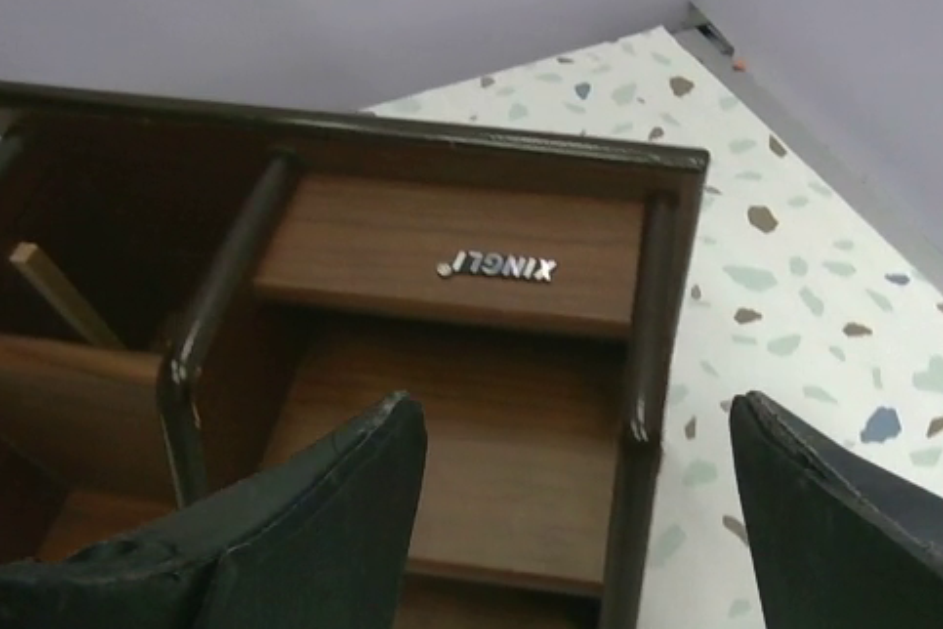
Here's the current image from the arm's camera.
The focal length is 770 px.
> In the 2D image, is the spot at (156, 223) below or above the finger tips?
Above
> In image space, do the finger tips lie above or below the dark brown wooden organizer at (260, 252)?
Below
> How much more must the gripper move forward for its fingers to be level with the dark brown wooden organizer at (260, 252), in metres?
0.051 metres
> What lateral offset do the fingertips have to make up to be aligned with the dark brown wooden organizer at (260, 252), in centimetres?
Left by 7.8 centimetres
